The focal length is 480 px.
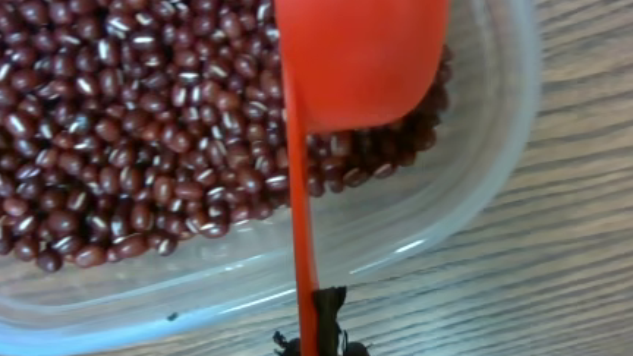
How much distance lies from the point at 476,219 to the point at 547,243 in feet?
0.10

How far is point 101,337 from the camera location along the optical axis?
0.11 meters

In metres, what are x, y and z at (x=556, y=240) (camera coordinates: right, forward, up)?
(0.091, 0.176, -0.024)

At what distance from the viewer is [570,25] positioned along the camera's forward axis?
15.7 cm

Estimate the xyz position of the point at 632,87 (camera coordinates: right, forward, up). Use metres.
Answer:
(0.110, 0.159, 0.032)

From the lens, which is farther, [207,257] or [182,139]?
[207,257]

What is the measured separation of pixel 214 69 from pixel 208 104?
0.01 metres

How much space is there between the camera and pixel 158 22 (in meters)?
0.14

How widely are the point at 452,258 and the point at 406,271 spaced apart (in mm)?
18

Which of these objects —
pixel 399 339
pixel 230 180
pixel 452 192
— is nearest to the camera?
pixel 230 180

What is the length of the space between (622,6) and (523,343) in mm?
130

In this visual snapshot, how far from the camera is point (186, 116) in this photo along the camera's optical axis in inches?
5.58

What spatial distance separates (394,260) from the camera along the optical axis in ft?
0.59

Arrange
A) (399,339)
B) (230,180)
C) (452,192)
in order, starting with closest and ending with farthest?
(230,180)
(452,192)
(399,339)

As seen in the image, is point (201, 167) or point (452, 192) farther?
point (452, 192)

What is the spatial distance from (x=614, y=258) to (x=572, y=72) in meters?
0.07

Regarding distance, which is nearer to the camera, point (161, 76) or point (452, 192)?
point (161, 76)

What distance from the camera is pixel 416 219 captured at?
17.3cm

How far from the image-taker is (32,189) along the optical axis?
144 millimetres

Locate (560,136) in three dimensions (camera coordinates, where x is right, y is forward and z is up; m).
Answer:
(0.087, 0.166, 0.015)

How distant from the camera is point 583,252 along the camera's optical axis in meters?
0.18

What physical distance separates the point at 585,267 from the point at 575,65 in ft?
0.25

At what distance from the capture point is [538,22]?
0.517 ft
